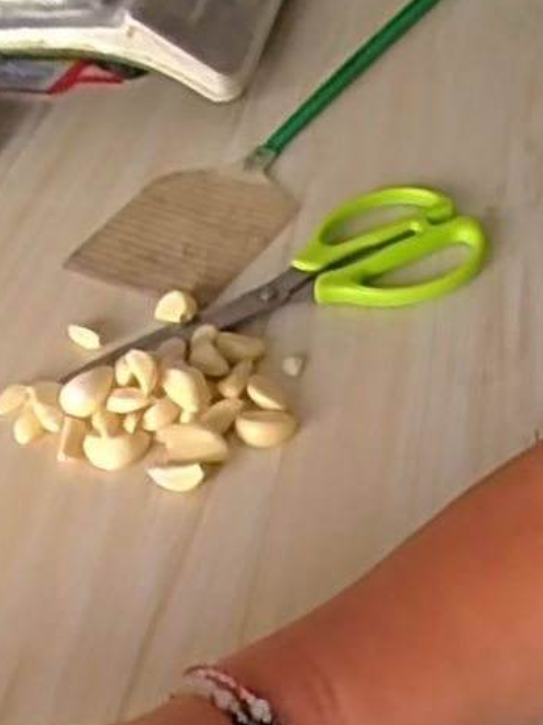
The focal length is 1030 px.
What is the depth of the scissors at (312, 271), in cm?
57.1
